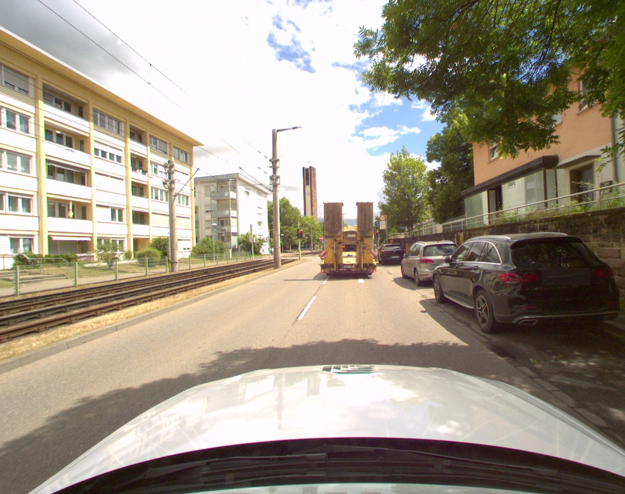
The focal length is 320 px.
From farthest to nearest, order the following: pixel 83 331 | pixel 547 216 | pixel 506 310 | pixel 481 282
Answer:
pixel 547 216, pixel 83 331, pixel 481 282, pixel 506 310

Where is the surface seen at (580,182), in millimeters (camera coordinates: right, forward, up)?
(10456, 11394, 2468)

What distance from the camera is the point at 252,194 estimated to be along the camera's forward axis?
197 feet

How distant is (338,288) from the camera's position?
37.1 feet

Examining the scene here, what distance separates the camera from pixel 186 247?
3998 cm

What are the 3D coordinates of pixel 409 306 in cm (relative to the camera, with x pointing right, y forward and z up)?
(244, 774, -146)

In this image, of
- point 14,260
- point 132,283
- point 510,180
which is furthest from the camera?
point 14,260

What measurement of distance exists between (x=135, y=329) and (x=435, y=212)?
25.0 m

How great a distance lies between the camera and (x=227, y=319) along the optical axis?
700 cm

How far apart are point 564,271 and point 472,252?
1.68 metres

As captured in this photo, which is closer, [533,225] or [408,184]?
[533,225]

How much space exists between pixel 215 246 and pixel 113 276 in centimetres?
1658

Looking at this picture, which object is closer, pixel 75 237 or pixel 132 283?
pixel 132 283

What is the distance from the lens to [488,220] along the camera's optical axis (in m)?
10.7

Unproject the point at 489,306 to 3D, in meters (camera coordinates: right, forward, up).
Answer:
(2.89, 4.94, -0.97)

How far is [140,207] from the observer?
106 feet

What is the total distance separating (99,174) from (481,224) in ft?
98.1

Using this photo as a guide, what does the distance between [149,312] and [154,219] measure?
3039cm

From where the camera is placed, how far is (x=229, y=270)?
24.6m

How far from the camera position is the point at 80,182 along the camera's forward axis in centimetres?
2777

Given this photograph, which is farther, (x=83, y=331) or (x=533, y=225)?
(x=533, y=225)

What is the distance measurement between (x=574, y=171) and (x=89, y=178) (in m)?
32.0

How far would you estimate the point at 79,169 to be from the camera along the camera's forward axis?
26.8 meters
